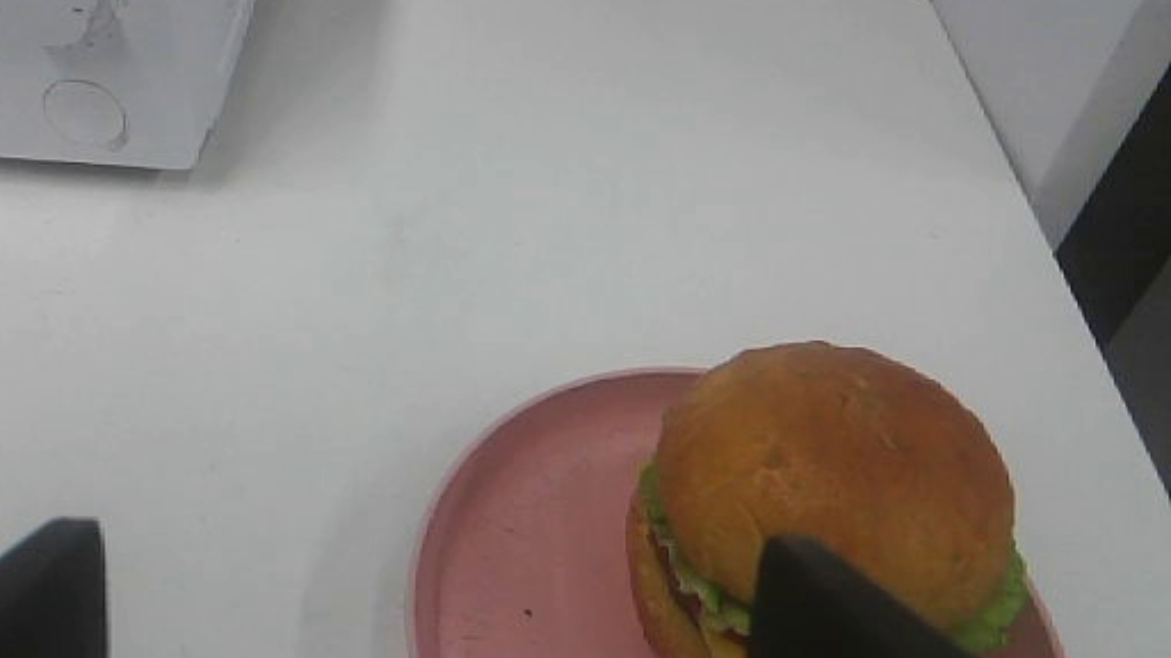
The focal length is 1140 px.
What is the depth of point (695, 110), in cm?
59.2
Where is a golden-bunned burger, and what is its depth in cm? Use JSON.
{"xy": [829, 476], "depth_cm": 31.1}
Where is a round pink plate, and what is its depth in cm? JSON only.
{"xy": [532, 604], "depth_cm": 39.4}
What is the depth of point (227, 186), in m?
0.54
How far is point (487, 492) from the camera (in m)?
0.41
